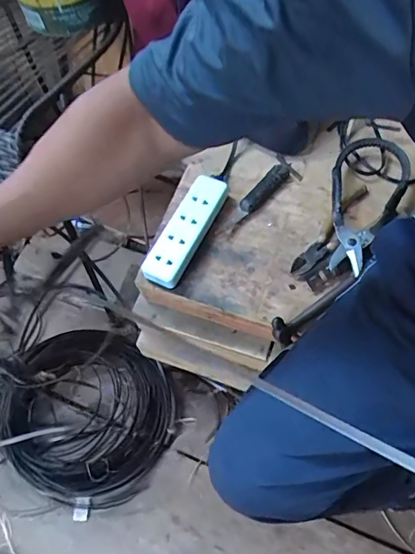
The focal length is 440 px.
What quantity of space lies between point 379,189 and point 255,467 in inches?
16.24

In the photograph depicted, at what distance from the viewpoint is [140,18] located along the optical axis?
0.715 m

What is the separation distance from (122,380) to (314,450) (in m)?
0.506

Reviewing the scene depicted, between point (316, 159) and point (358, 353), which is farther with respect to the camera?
point (316, 159)

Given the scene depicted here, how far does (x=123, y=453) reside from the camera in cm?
75.6

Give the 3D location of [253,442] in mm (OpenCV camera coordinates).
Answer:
(45, 161, 424)

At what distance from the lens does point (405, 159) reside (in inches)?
23.23

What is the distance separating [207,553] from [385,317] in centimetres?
51.6

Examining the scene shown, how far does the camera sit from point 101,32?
2.448 feet

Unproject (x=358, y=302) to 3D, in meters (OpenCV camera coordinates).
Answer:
(0.151, 0.025, 0.435)

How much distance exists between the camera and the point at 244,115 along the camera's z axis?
0.295 m

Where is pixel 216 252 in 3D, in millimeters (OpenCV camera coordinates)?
(13, -34, 590)

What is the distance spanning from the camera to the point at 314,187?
24.93 inches

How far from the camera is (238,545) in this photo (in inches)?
27.38

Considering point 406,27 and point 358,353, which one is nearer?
point 406,27

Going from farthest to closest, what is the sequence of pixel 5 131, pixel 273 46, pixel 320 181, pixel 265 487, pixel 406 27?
pixel 320 181
pixel 5 131
pixel 265 487
pixel 273 46
pixel 406 27

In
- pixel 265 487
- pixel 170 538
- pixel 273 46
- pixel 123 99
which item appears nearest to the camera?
pixel 273 46

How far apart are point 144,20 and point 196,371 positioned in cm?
58.0

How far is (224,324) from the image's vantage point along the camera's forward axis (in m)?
0.608

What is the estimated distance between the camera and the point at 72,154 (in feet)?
1.096

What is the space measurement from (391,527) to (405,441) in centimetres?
40.4

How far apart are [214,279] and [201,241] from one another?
55 millimetres

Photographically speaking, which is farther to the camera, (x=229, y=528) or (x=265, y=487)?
(x=229, y=528)
